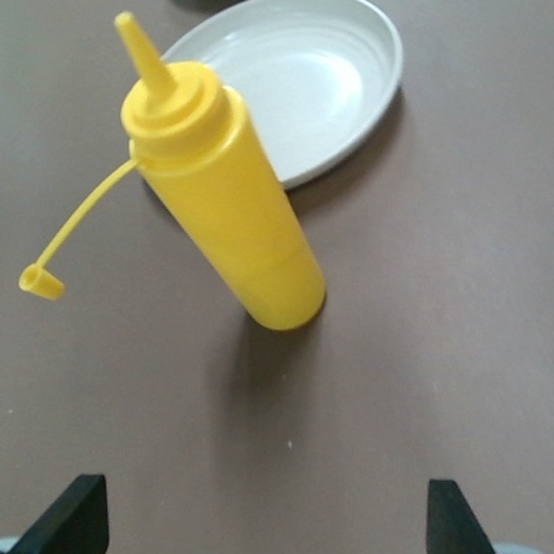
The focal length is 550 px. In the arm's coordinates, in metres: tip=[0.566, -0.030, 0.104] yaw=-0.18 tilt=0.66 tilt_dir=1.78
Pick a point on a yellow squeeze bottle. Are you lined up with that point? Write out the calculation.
Yellow squeeze bottle: pixel (197, 151)
Going straight down, the gripper lands at: (348, 521)
Offset right in the image ≈ -0.018 m
Offset up in the image ≈ 0.111 m
Image right, in the arm's axes = (cos(yaw), sin(yaw)) = (cos(-0.18), sin(-0.18)) = (0.984, -0.179)
Image up, in the arm's axes = (-sin(yaw), cos(yaw)) = (0.179, 0.984)
Move = offset right × image right + offset up × image up = -0.018 × (0.984, -0.179) + 0.111 × (0.179, 0.984) = (0.002, 0.112) m
New position = tip + move = (0.566, -0.030) + (0.002, 0.112) = (0.568, 0.082) m
Length of the move = √(0.002² + 0.112²) = 0.112 m
Lined up (within 0.02 m)? 0.112 ≥ 0.02, so no
